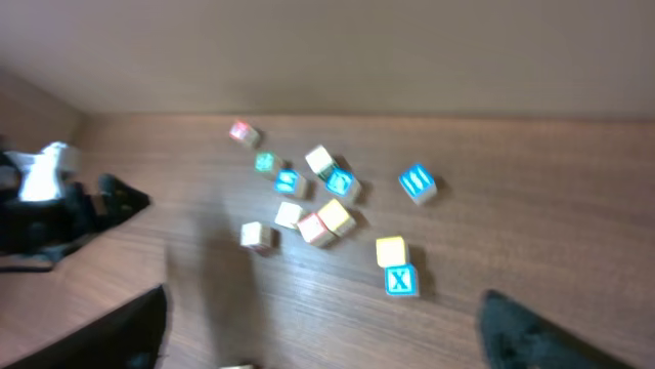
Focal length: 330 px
axial distance tip to the blue cube at (401, 276) - 20.7 centimeters.
forward gap from the gripper tips along the tool axis to the cream cube at (392, 249) - 23.1 centimeters.
the cream cube at (392, 249) lateral offset relative to the gripper - 7.3 centimeters to the right.
